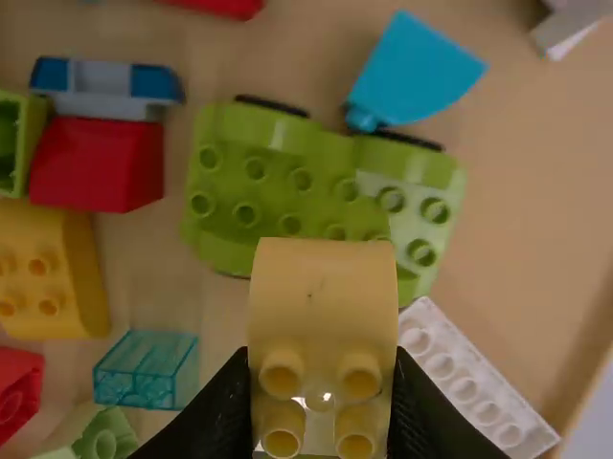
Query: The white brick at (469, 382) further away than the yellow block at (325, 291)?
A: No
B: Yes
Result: B
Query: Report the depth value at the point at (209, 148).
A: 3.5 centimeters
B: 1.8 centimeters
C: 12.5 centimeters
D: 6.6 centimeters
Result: C
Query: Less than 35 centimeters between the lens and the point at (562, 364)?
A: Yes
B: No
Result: A
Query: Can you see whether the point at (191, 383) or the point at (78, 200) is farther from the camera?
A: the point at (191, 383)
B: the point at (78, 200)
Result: A
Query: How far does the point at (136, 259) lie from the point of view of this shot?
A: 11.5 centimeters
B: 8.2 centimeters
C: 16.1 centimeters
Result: C
